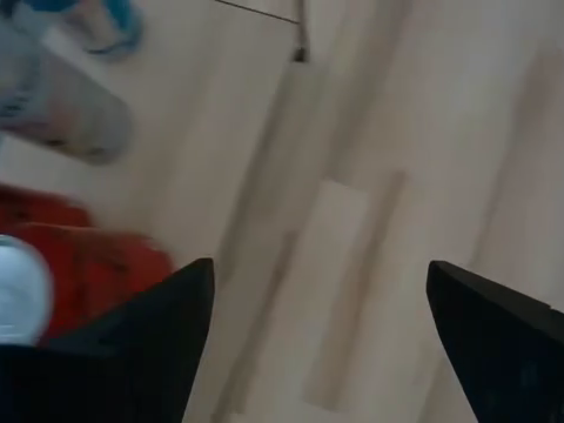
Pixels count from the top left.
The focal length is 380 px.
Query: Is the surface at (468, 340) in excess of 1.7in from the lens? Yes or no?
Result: yes
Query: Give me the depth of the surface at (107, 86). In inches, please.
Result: The surface at (107, 86) sits about 11.9in away.
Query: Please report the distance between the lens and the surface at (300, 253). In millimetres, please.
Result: 317mm.
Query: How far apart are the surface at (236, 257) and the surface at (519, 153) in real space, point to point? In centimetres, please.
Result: Looks like 24.9cm.
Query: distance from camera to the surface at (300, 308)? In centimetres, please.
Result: The depth is 31.2cm.
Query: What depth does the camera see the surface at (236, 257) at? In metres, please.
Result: That's 0.322m.
